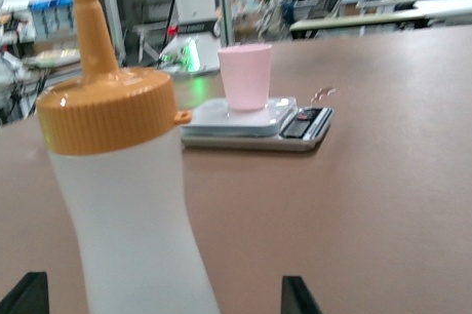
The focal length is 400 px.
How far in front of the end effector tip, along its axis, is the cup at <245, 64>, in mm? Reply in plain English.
Around 372 mm to go.
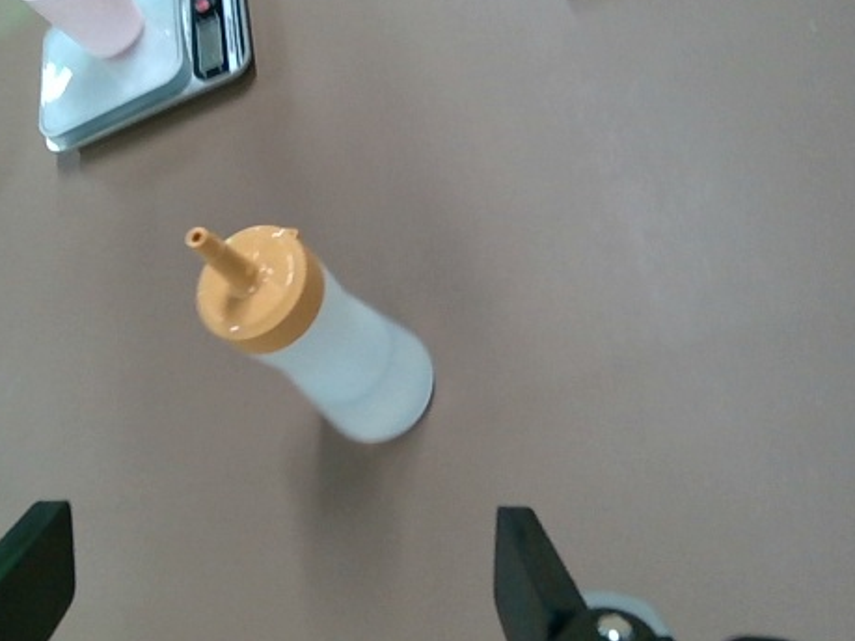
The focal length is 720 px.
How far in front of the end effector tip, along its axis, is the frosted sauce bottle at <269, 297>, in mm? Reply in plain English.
Around 133 mm to go.
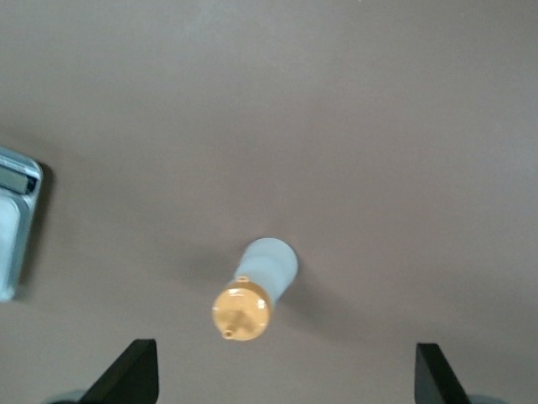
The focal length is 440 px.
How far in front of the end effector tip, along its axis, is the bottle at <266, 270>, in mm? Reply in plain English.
Around 298 mm to go.
